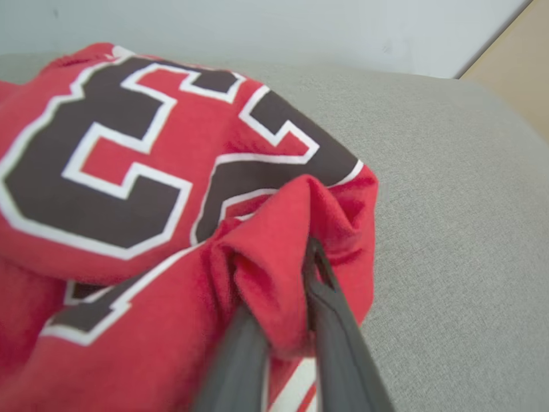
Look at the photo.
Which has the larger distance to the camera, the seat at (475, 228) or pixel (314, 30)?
Checking the seat at (475, 228) against pixel (314, 30), the farther from the camera turns out to be pixel (314, 30).
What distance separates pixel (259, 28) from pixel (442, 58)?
distance from pixel (259, 28) to pixel (442, 58) is roughly 22.0 in
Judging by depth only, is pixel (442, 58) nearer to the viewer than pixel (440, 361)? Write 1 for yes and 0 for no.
0
